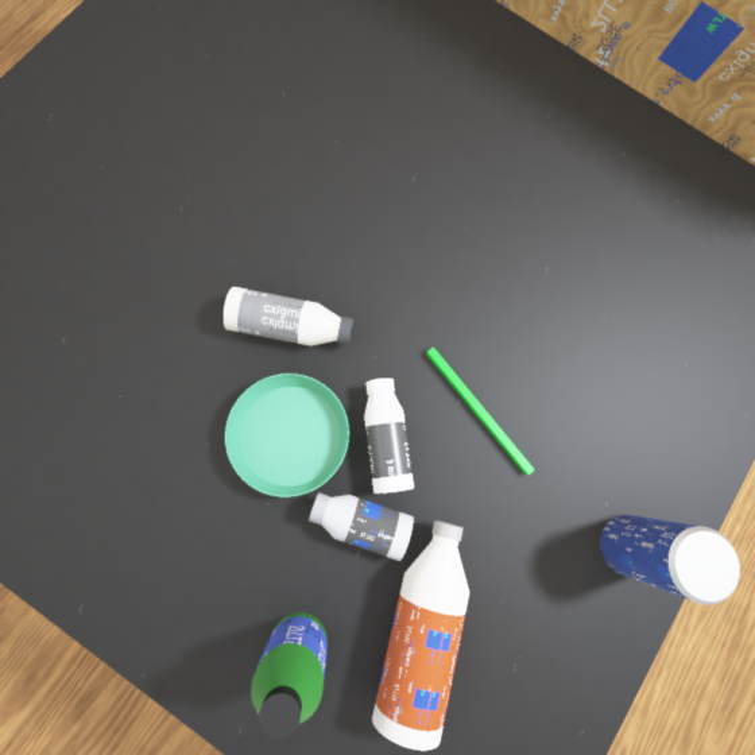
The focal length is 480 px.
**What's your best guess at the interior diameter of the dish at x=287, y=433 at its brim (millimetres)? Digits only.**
128

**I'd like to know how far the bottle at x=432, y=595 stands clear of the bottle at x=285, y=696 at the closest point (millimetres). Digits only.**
57

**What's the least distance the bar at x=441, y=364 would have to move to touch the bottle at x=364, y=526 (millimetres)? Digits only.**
132

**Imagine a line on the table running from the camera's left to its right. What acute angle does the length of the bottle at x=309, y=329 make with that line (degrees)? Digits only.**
10

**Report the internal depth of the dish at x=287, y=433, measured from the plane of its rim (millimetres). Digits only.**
25

